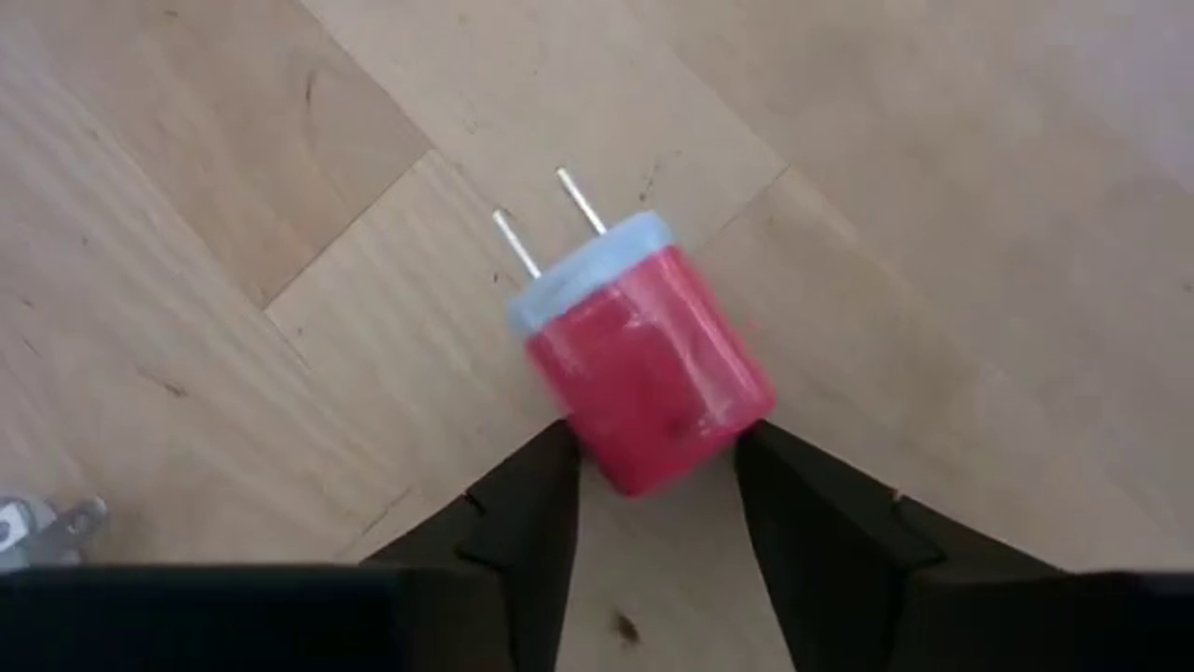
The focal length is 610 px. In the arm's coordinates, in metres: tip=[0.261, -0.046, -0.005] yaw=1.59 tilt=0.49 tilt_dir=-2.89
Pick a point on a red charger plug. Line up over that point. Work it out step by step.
Red charger plug: pixel (642, 374)
Spot straight below the gripper: (660, 441)
Gap right in the image ≈ -0.002 m
Gap up in the image ≈ 0.011 m
Image right, in the arm's axes = (cos(yaw), sin(yaw)) = (cos(1.59), sin(1.59)) = (-0.019, 1.000)
Image up, in the arm's axes = (-sin(yaw), cos(yaw)) = (-1.000, -0.019)
Move = gap right × image right + gap up × image up = -0.002 × (-0.019, 1.000) + 0.011 × (-1.000, -0.019) = (-0.011, -0.002) m
New position = tip + move = (0.261, -0.046) + (-0.011, -0.002) = (0.250, -0.048) m
Distance to move = √((-0.011)² + (-0.002)²) = 0.011 m
Lined up already (within 0.02 m)? 0.011 < 0.02, so yes
